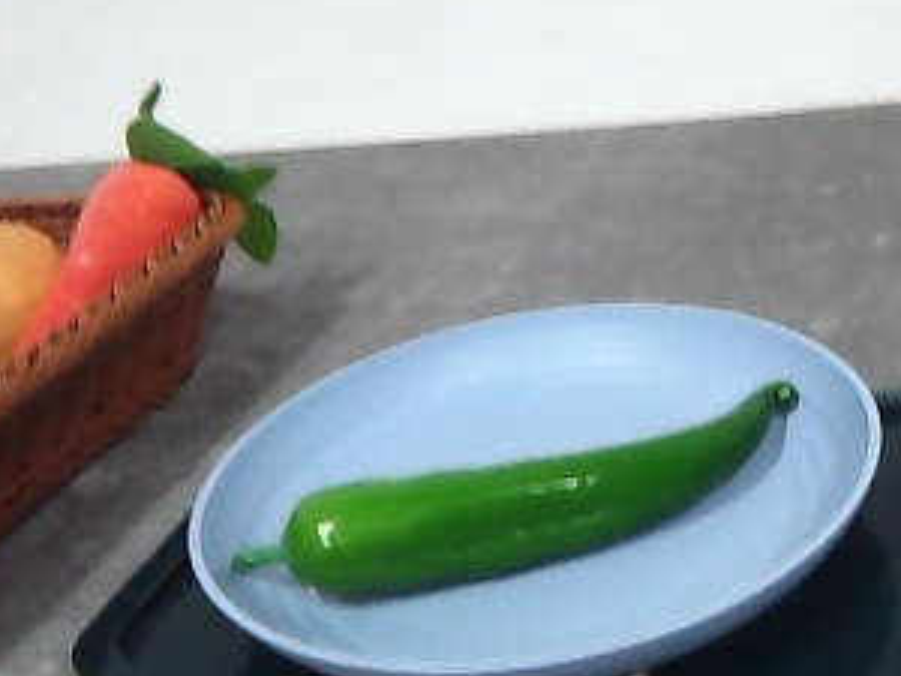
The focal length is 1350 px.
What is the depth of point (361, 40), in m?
0.760
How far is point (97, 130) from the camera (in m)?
0.823
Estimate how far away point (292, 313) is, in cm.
59.5
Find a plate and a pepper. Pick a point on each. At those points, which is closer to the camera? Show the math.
Plate: at (566, 380), depth ≈ 46.5 cm
Pepper: at (385, 533), depth ≈ 36.5 cm
Depths: 36.5 < 46.5
Closer: pepper
